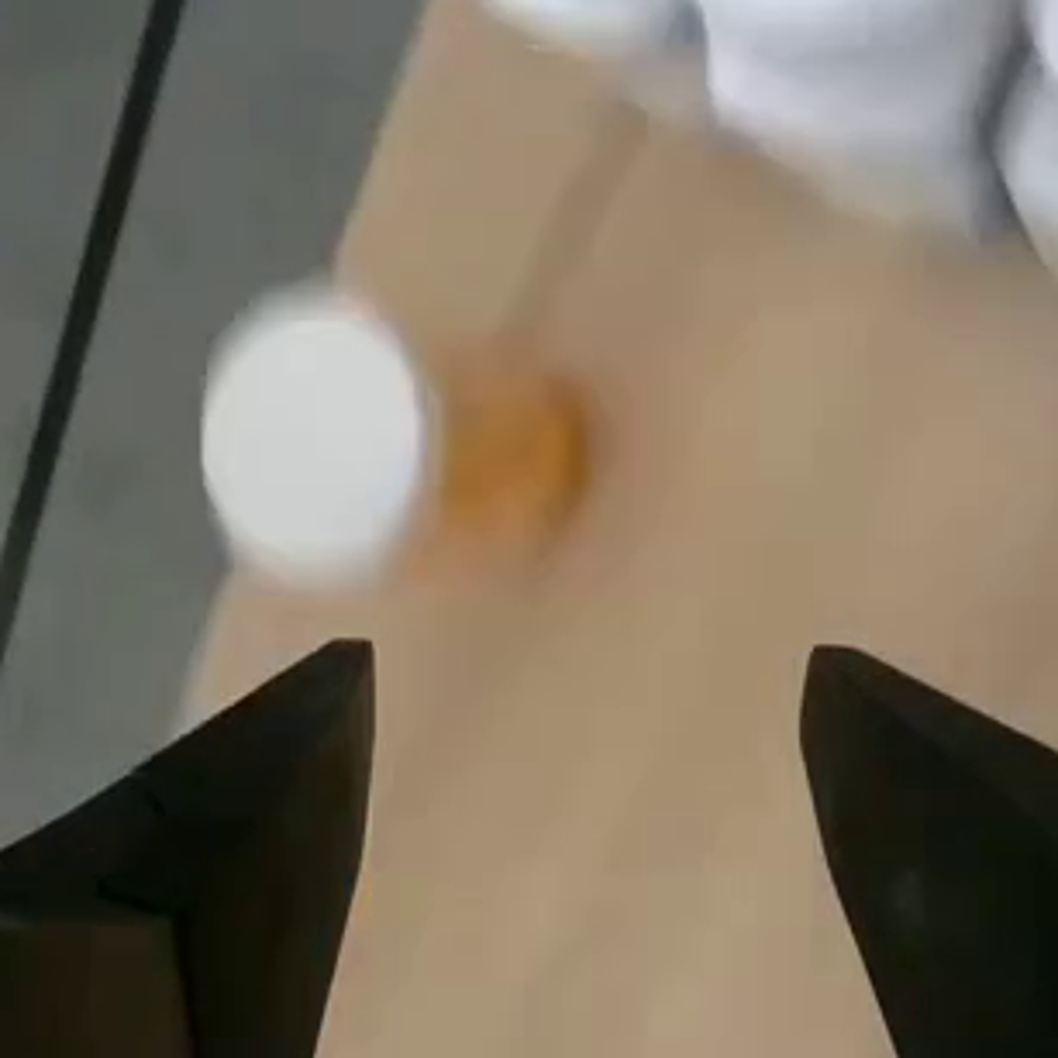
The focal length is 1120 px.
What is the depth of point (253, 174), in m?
1.457
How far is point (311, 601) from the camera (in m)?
0.255
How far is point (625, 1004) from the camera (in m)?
0.219
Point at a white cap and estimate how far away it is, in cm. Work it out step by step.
Position in the image: (318, 418)
Endpoints: (318, 287), (318, 584)
Size in pixels = 584 - 287 = 297 px
Real size: about 4.7 cm
Distance from the camera = focal length * real size / size in pixels = 1120 * 4.7 / 297 = 17.7 cm
